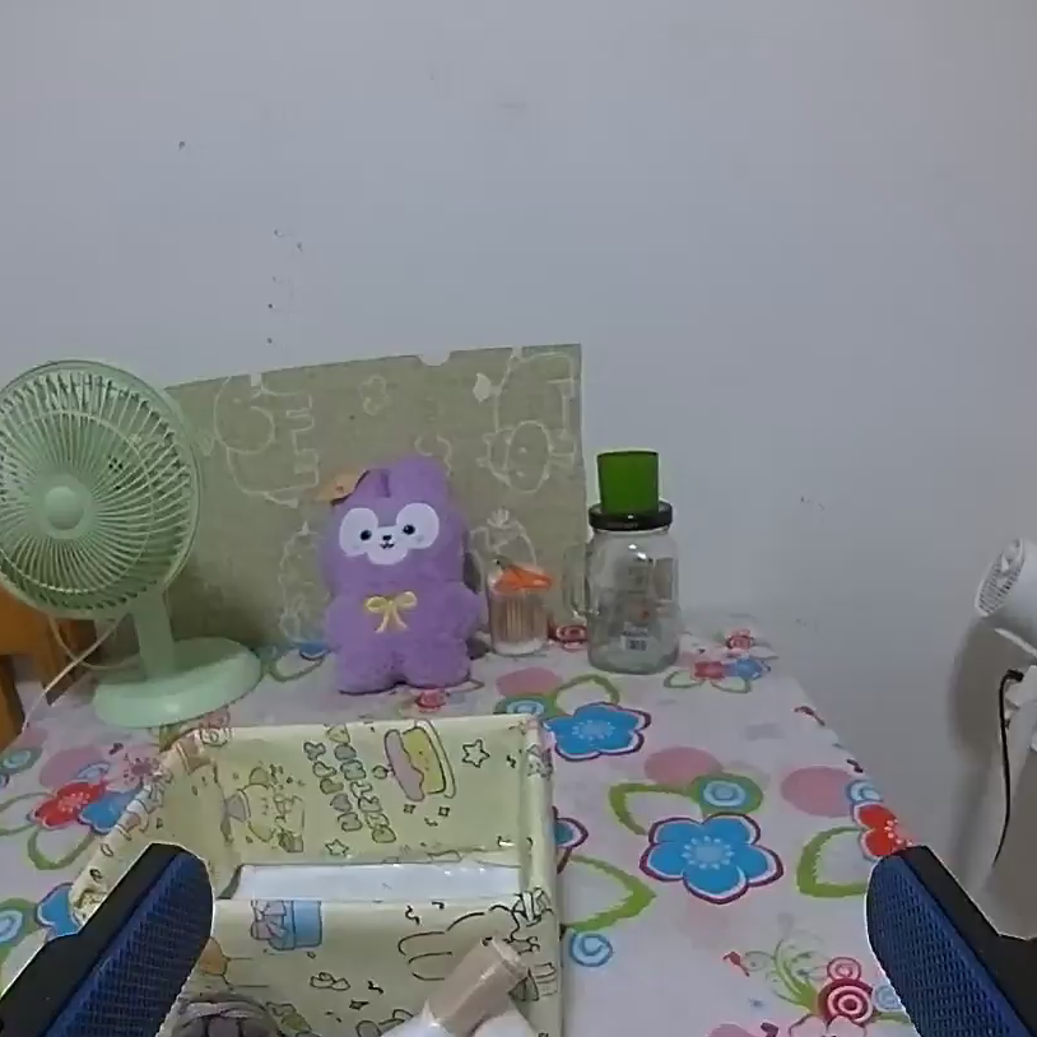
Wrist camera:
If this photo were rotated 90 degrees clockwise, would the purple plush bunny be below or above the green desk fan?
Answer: below
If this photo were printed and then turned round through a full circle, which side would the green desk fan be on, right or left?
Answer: left
